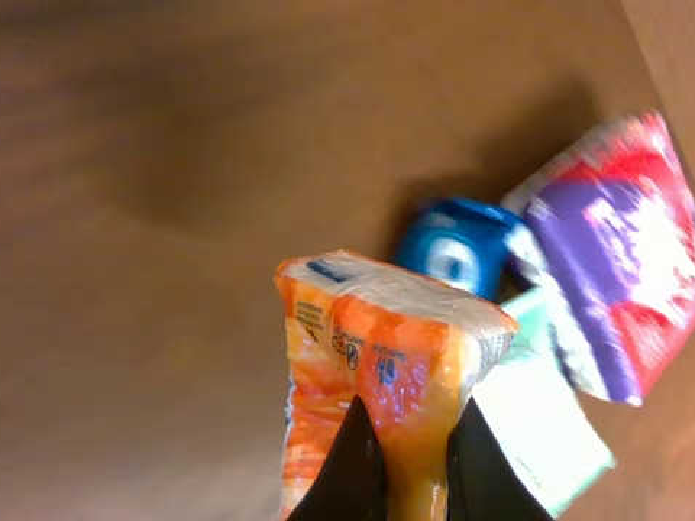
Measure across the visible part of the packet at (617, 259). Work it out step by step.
True size ≈ 14.0 cm
Edges: (571, 148), (663, 369)
Size in pixels = sqrt((663 - 571)^2 + (369 - 148)^2) = 239 px
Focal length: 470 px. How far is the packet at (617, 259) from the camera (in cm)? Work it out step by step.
Distance = focal length * true size / size in pixels = 470 * 14.0 / 239 = 27.5 cm
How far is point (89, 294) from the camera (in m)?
0.188
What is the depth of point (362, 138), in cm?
25.1
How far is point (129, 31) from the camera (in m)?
0.199
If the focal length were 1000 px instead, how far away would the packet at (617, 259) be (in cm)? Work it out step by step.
Distance = focal length * true size / size in pixels = 1000 * 14.0 / 239 = 58.6 cm
